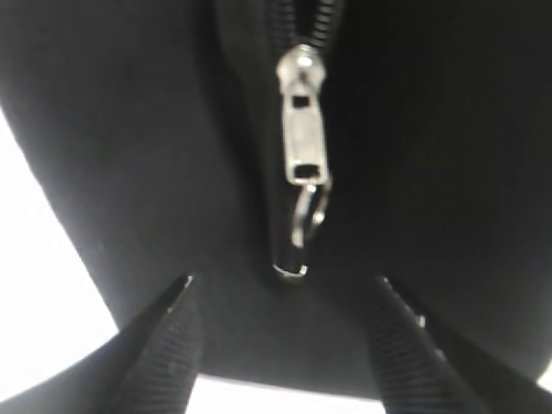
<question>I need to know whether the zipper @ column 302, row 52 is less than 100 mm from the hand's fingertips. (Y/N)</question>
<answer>Y</answer>
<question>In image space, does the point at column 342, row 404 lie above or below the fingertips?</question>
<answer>below</answer>
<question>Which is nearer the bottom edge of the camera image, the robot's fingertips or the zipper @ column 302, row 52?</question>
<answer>the robot's fingertips</answer>
